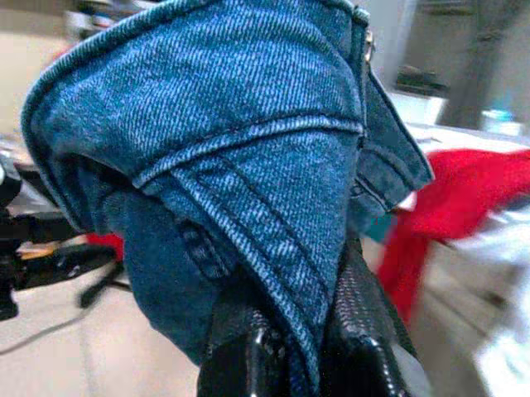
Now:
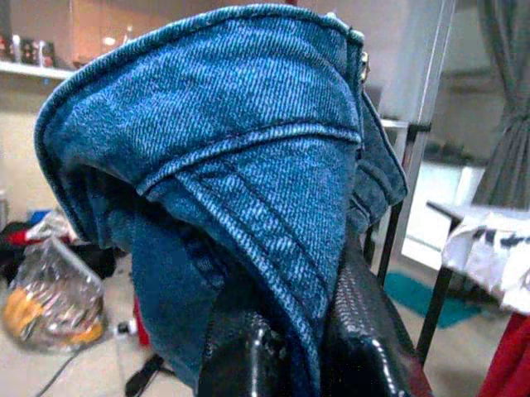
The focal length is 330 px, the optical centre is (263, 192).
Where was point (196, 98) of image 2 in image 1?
moved
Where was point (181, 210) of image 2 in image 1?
on the gripper
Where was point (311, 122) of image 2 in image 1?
moved
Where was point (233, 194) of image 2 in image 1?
moved
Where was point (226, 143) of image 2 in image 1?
moved
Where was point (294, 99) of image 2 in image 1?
moved
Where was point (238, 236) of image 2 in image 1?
moved
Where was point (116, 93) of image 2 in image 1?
moved
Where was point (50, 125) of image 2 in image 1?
on the gripper
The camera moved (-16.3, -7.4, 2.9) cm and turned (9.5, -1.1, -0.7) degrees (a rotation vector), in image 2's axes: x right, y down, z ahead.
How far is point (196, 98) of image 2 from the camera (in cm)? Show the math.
Match in image 1: it moved, so can't triangulate
Estimated depth ≈ 6.9 cm
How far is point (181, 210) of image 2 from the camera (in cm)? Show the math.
Match in image 1: it moves with the camera, so can't triangulate
Estimated depth ≈ 6.9 cm
